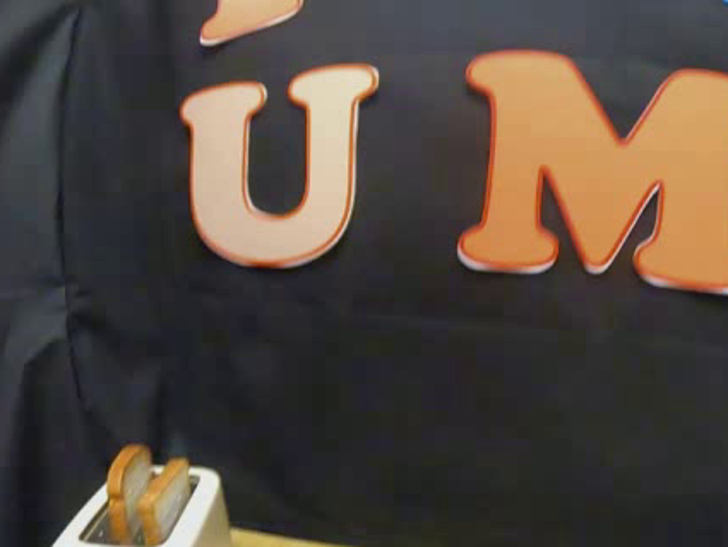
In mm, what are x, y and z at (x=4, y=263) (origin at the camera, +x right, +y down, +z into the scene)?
(-603, -58, 808)

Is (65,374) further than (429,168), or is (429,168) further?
(65,374)

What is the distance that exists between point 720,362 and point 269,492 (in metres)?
0.698

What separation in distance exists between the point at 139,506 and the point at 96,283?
1.938 feet

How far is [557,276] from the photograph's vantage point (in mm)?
629

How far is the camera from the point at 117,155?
0.856m

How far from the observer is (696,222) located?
565mm

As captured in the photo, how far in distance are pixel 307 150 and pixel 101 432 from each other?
2.172 ft

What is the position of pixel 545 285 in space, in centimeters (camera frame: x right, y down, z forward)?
(21.1, 1.1, 63.5)

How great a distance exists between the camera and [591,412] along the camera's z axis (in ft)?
2.045

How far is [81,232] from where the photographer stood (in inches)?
34.88

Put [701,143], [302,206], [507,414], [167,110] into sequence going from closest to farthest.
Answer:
[701,143]
[507,414]
[302,206]
[167,110]

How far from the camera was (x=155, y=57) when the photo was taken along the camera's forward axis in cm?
81.8

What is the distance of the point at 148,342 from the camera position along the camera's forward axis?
2.873 feet

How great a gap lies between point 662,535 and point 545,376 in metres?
0.310

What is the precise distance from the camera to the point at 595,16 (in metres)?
0.590

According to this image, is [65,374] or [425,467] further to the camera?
[65,374]

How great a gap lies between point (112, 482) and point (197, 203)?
501 mm

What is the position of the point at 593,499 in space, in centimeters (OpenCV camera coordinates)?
(29.7, 32.8, 62.6)

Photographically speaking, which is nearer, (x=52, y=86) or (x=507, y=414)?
(x=507, y=414)

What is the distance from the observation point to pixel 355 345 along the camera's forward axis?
731mm

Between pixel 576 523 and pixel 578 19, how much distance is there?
753 mm

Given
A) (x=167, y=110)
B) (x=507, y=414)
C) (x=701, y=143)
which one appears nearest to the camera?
(x=701, y=143)
